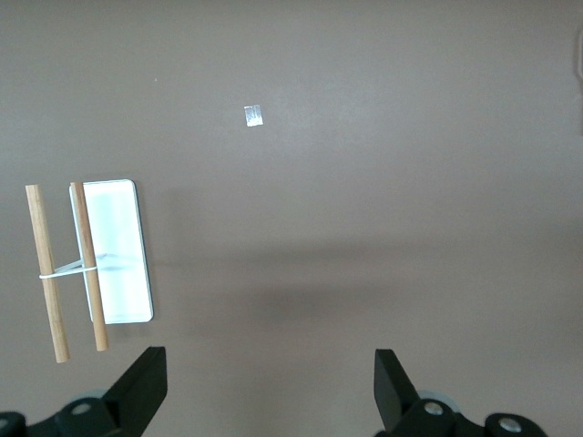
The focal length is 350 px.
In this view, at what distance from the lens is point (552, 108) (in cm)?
52.6

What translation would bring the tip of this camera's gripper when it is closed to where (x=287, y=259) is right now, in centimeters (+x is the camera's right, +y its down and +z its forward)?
(-0.1, -0.3, 41.2)

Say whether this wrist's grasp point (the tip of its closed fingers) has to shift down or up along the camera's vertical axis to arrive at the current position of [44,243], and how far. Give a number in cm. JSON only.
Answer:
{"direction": "up", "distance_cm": 3.5}

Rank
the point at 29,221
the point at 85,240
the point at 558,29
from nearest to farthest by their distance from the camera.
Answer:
the point at 85,240, the point at 558,29, the point at 29,221

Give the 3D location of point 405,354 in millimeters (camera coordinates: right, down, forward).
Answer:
(187, 222, 590)

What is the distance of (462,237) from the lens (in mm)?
559

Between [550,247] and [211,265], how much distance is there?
545mm

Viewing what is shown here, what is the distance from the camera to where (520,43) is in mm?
515

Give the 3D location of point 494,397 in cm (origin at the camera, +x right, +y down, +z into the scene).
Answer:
(33.9, 29.7, 59.4)

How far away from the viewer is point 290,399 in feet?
2.006

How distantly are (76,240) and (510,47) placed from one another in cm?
74.6

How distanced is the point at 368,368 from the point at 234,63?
1.772 ft

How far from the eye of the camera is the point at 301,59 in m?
0.532

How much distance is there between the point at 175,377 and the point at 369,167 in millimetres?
488

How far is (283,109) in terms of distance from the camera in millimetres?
544

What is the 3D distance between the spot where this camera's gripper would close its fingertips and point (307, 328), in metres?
0.444

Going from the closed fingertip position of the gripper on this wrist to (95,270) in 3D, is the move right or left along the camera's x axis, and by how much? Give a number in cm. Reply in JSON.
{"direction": "left", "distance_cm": 26.7}

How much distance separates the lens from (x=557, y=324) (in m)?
0.572

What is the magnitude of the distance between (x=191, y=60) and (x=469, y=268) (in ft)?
1.791

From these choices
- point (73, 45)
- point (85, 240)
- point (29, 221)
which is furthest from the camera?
point (29, 221)

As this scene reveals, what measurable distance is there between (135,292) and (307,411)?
14.18 inches

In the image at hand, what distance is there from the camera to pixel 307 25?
52.5cm

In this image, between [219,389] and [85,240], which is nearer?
[85,240]

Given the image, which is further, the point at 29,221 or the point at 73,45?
the point at 29,221

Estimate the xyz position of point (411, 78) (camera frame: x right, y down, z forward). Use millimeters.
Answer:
(176, -217, 529)

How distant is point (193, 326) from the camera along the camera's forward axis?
600 millimetres

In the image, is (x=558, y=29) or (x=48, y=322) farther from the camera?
(x=48, y=322)
